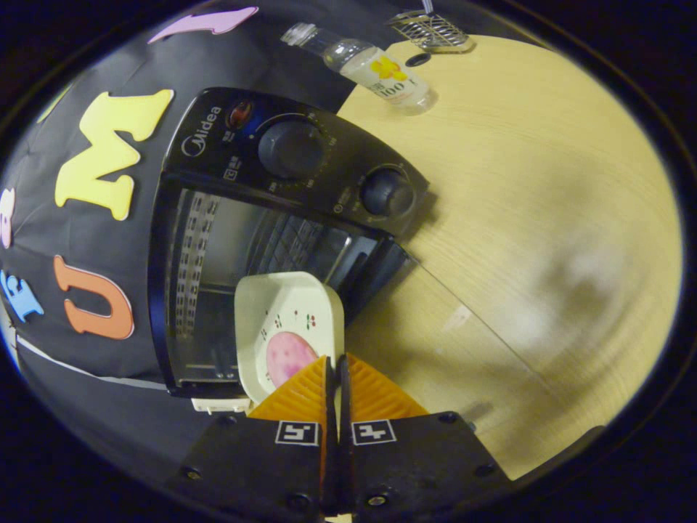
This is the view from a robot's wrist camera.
- more distant of the white dish at pixel (291, 313) / point (374, 319): point (374, 319)
- d(point (374, 319), point (389, 148)) (millimetres): 182
- point (351, 378) vs point (432, 317) closest: point (351, 378)
- farther object (point (389, 148) | point (352, 264)): point (352, 264)
- the white dish at pixel (291, 313) to point (351, 378) straight line (millimetres): 93
- point (454, 354) camera depth (millimetres): 161
